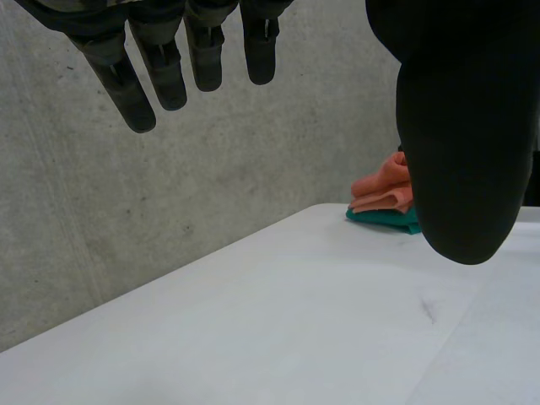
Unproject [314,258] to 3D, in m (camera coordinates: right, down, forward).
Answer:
(0.080, 0.099, 0.614)

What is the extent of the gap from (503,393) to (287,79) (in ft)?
2.78

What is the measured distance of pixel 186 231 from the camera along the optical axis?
29.04 inches

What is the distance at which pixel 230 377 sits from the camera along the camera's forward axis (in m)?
0.35

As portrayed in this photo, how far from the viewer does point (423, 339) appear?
1.140 feet

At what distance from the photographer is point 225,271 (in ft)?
2.13

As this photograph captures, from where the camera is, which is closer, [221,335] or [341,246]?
[221,335]

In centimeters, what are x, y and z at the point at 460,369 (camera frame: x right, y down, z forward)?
(17.3, 15.0, 30.0)

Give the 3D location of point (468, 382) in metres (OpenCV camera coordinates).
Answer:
(0.171, 0.154, 0.284)

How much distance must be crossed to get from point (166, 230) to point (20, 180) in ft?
0.89

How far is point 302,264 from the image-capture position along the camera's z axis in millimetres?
600

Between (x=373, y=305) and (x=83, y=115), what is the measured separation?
57.8 cm

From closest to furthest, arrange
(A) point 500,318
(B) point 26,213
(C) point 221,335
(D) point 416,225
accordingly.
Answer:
1. (A) point 500,318
2. (C) point 221,335
3. (B) point 26,213
4. (D) point 416,225

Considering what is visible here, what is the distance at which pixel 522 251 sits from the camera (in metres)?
0.48

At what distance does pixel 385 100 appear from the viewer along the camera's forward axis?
1290 mm

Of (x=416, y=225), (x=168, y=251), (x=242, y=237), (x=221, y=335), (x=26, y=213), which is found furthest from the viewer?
(x=242, y=237)

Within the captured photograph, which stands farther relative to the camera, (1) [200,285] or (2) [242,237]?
(2) [242,237]

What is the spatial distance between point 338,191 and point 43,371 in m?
0.89

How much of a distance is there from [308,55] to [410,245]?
67.3cm

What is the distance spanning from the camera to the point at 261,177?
0.88 meters

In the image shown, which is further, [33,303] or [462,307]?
[33,303]

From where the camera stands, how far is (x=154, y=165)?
684 millimetres

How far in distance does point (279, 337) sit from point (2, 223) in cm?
47.2
